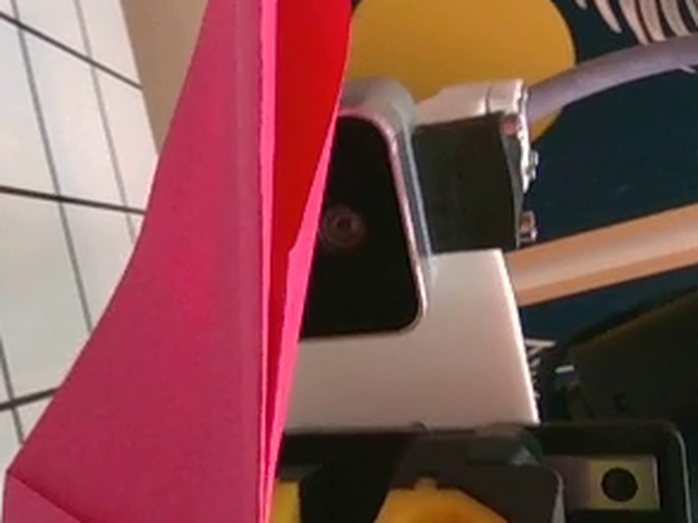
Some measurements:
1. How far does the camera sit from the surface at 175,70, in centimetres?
77.4cm
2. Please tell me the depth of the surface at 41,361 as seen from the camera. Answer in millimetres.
433mm
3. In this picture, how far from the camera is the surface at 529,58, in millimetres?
751mm
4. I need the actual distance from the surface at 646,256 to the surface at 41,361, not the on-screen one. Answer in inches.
18.8in
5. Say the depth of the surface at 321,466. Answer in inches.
6.8in
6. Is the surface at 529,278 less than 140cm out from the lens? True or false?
true
